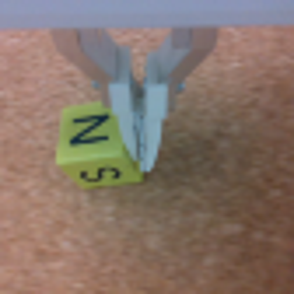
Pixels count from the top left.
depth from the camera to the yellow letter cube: 243 mm
